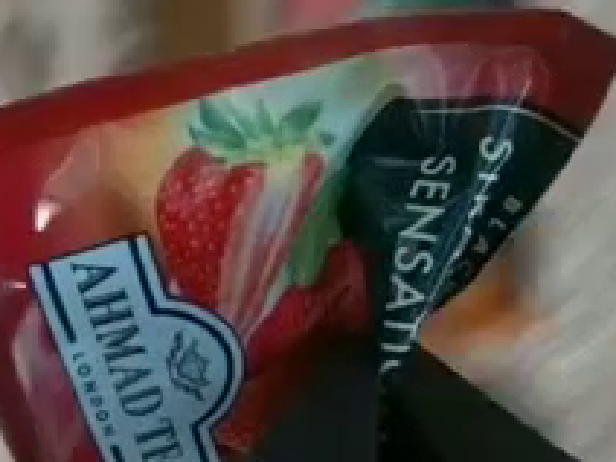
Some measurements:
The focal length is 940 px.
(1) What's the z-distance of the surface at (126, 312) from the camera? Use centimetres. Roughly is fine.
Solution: 10 centimetres
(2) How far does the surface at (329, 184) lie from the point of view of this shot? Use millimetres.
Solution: 100 millimetres
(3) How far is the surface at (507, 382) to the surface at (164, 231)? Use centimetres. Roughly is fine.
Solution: 28 centimetres
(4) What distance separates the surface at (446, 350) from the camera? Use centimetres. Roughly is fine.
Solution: 24 centimetres
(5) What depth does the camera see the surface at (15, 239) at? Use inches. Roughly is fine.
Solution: 4 inches
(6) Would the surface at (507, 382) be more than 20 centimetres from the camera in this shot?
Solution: Yes
